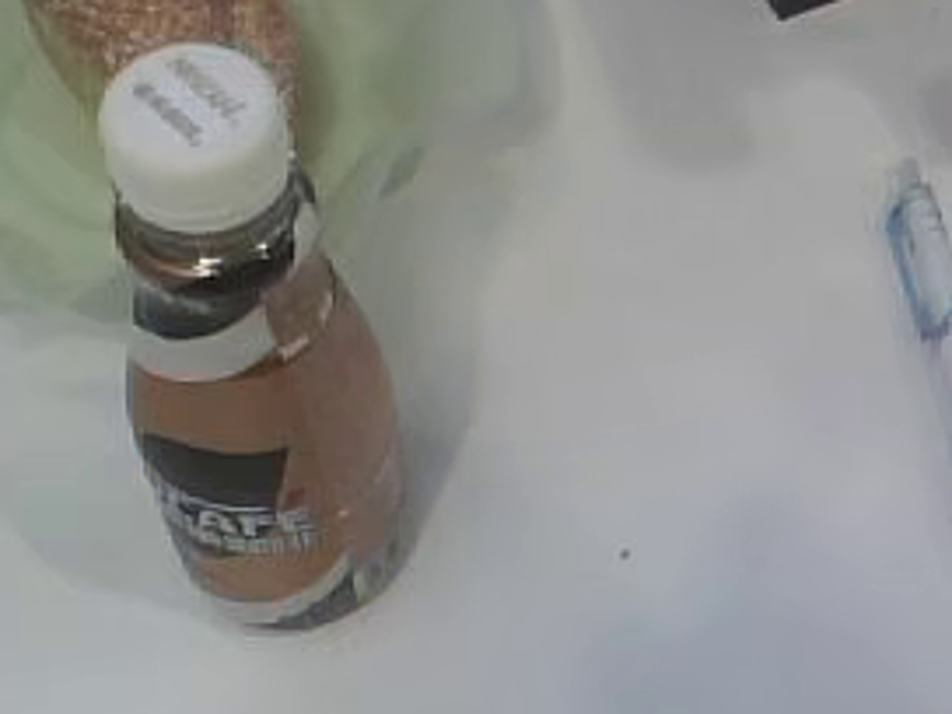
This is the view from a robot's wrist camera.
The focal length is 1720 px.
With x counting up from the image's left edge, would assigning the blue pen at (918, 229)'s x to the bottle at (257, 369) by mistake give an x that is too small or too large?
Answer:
too large
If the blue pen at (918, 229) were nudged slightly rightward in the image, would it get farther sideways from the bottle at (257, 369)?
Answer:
yes
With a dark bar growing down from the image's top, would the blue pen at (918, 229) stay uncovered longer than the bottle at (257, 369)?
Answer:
no
